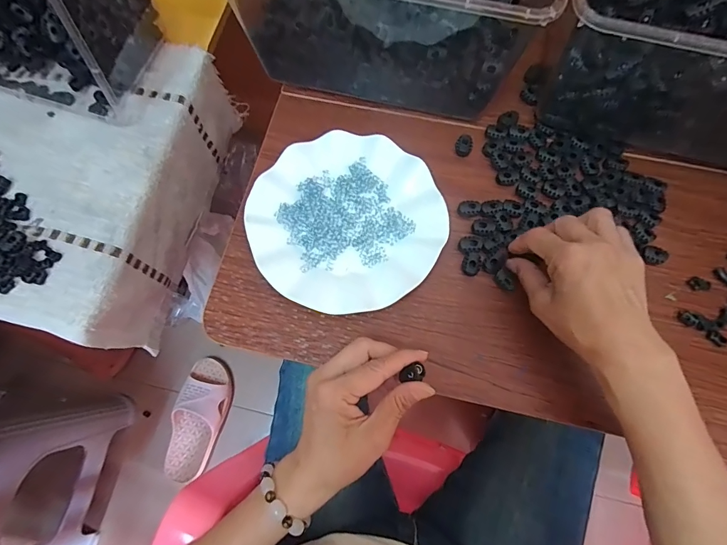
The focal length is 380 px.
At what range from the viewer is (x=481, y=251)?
36.8cm

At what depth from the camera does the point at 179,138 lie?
1.485 feet

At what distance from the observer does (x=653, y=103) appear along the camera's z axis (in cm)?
33.5

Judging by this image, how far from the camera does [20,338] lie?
0.743 m

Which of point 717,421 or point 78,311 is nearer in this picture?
point 717,421

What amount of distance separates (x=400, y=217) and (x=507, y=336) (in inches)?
6.02

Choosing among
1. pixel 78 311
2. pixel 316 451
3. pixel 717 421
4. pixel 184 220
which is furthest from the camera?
pixel 184 220

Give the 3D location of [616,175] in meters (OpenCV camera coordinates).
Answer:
(0.260, -0.100, 0.389)

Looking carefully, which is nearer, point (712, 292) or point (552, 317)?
point (552, 317)

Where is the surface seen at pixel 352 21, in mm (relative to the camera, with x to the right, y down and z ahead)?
(-10, -238, 359)

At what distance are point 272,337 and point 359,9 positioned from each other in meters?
0.328

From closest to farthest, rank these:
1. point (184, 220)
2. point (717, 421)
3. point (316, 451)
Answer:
1. point (316, 451)
2. point (717, 421)
3. point (184, 220)

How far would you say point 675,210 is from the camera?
1.279 feet

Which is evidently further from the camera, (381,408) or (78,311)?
(78,311)

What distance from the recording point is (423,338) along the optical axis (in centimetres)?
35.2

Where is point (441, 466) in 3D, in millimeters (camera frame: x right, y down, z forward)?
(110, 274, 534)

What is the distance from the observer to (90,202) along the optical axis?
1.359 ft

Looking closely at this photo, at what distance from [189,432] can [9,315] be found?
0.486 metres

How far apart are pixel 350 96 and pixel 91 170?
302mm

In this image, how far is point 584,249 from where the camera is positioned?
0.922 ft

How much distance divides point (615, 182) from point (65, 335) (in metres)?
0.576

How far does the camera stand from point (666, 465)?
25.5 cm

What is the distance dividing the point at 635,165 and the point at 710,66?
11.6 cm
